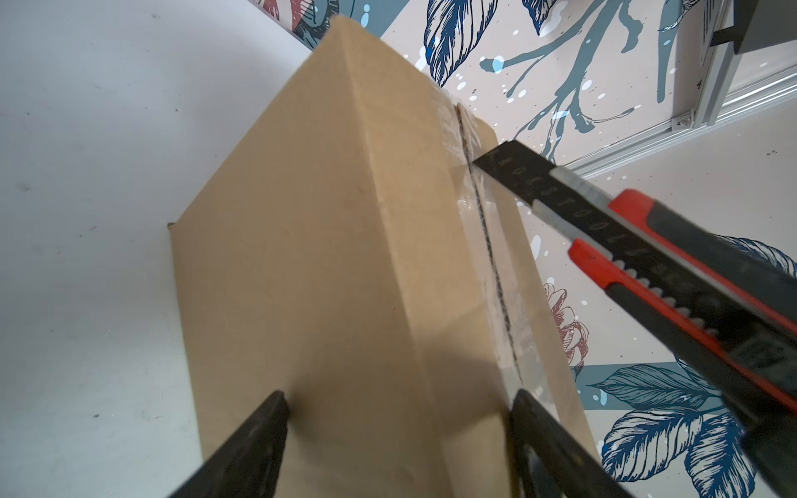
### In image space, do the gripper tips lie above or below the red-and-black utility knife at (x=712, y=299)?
below

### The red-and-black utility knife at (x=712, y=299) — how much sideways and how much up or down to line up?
right by 95 millimeters, then up by 36 millimeters

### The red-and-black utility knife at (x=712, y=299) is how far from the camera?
83 millimeters

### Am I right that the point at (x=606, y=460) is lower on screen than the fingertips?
yes

